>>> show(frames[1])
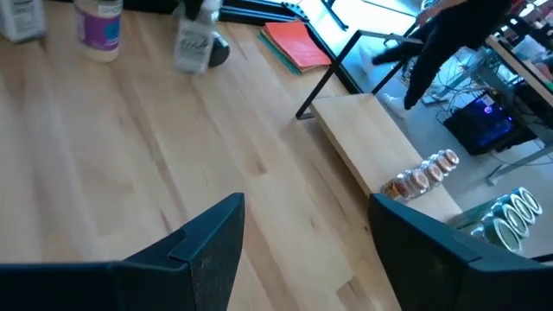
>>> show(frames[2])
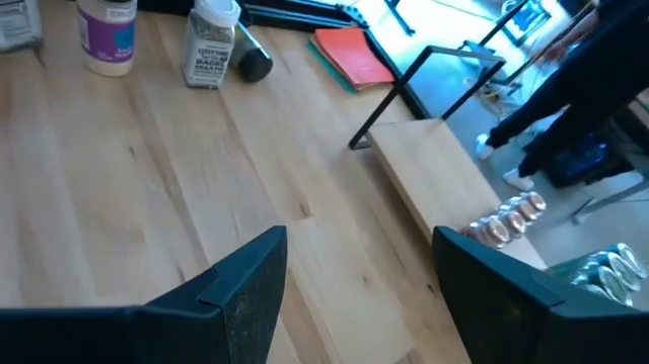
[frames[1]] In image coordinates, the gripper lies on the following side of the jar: right.
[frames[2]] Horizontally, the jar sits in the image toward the left.
